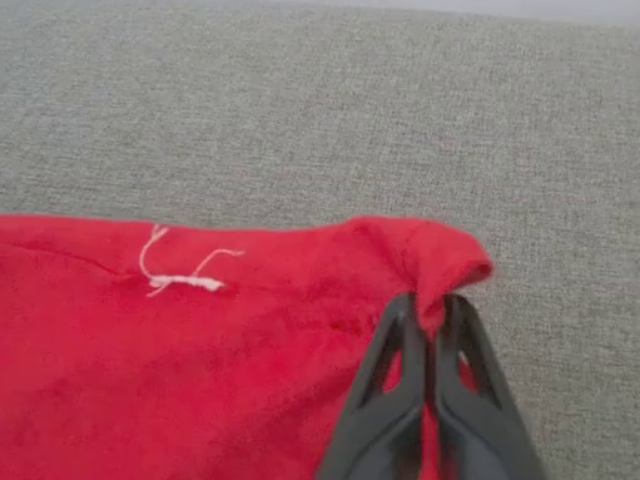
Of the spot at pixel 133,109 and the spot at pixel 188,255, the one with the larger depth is the spot at pixel 133,109.
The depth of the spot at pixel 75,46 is 32.2 centimetres.
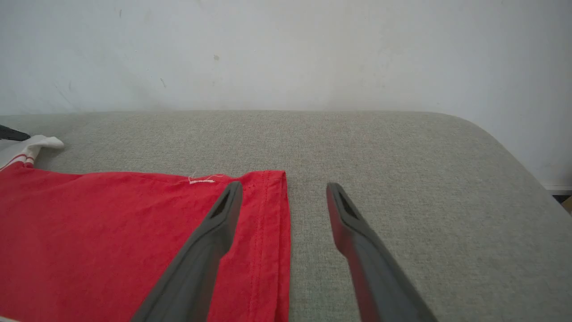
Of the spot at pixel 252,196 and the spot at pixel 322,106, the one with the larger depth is the spot at pixel 322,106.
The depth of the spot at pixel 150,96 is 48.0 centimetres.
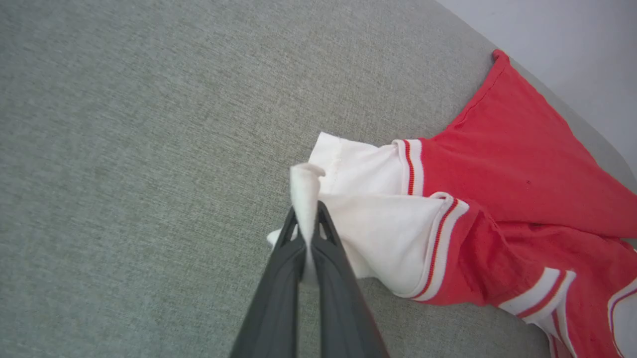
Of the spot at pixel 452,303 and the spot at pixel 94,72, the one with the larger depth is the spot at pixel 452,303.
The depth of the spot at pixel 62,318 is 10.3 centimetres.
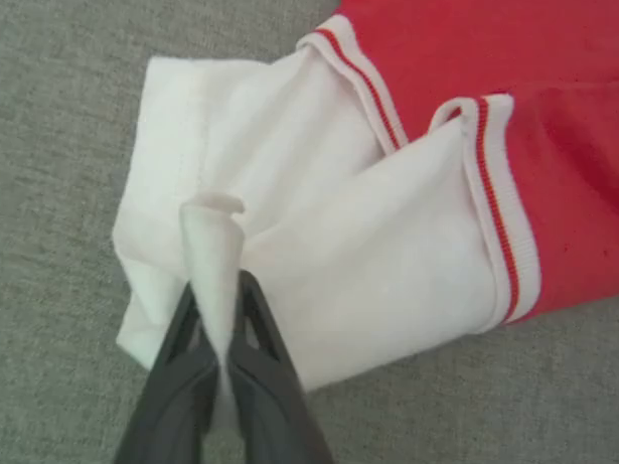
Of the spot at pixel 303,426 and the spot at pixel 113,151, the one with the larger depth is the spot at pixel 113,151.
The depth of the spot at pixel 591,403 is 17.9 centimetres.
